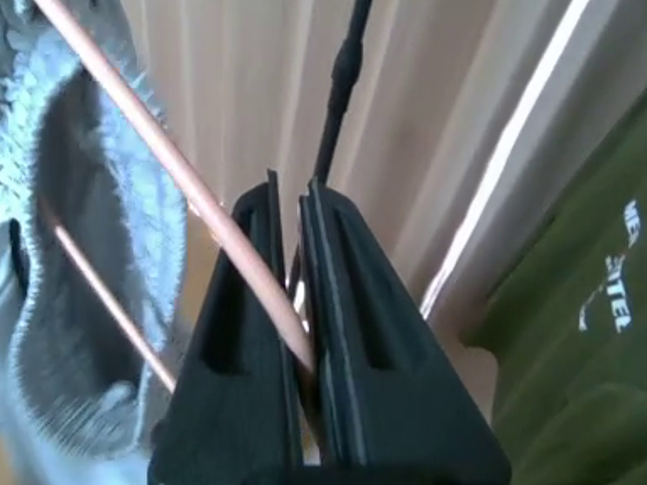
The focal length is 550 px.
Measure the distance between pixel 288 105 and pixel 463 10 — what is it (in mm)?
414

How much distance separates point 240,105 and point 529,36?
1.879 ft

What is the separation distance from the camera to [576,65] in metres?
0.642

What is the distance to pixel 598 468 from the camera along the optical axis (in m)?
0.453

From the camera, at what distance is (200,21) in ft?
3.400

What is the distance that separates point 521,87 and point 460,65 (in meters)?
0.079

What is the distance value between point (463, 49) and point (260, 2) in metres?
0.371

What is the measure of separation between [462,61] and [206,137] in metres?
0.680

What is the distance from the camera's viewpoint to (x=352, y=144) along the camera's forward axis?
96.3 cm

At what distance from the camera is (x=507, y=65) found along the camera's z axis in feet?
2.250

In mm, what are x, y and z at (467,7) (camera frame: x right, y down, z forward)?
(169, -282, 677)

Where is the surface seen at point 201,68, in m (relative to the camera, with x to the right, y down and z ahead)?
(-0.253, -0.359, 1.106)

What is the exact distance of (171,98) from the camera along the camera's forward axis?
4.040 feet

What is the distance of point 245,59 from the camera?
98.6 cm

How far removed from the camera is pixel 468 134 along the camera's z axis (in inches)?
30.40

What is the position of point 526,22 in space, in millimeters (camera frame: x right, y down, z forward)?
(225, -248, 646)

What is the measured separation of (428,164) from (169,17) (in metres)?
0.618

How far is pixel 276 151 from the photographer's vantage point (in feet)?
3.647
